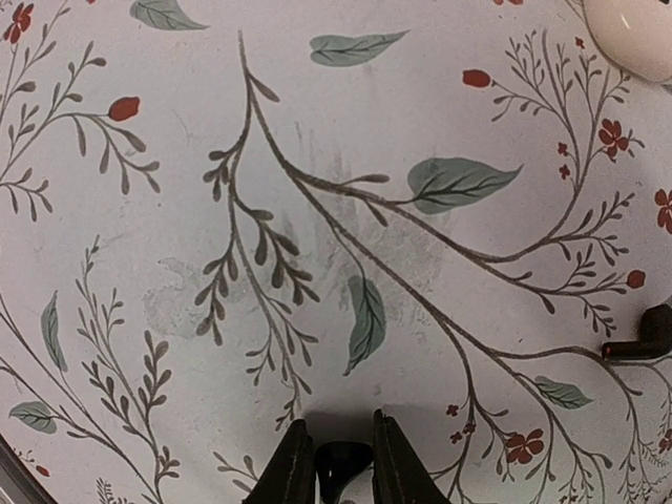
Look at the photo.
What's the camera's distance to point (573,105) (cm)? 8.5 cm
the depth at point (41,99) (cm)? 8.6 cm
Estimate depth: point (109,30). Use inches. 3.3 in
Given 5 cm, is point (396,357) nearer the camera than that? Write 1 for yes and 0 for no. 0
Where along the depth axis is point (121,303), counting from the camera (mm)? 92 mm
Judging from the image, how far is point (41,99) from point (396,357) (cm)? 14.2 cm
